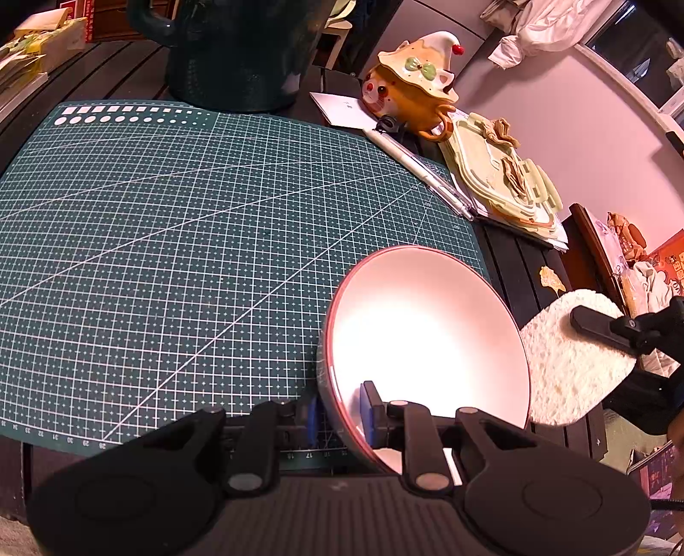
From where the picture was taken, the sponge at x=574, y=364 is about 5.5 in away.
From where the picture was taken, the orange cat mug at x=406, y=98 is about 12.3 in away.
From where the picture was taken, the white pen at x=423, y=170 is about 12.2 in away.
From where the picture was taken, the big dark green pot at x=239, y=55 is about 8.7 in away.
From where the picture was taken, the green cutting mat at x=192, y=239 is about 7.3 in away.
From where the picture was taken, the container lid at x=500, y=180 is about 14.1 in away.
